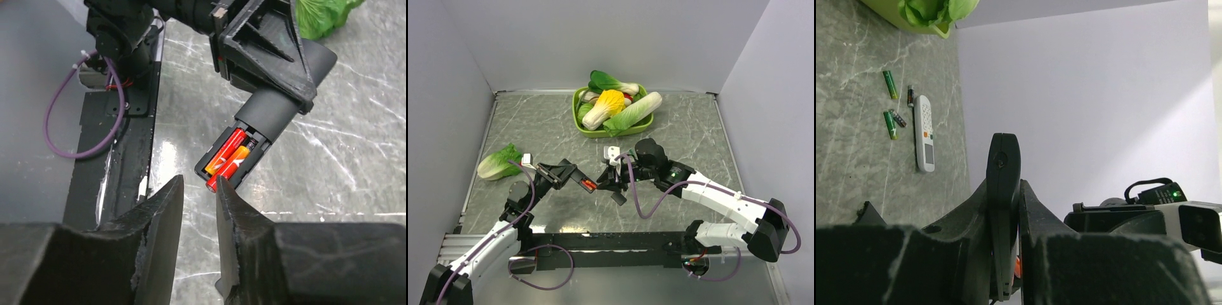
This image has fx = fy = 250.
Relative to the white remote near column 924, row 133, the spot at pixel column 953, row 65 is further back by 0.331 m.
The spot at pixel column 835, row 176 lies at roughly 0.264 m from the camera.
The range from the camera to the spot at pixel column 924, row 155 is 0.445 m.
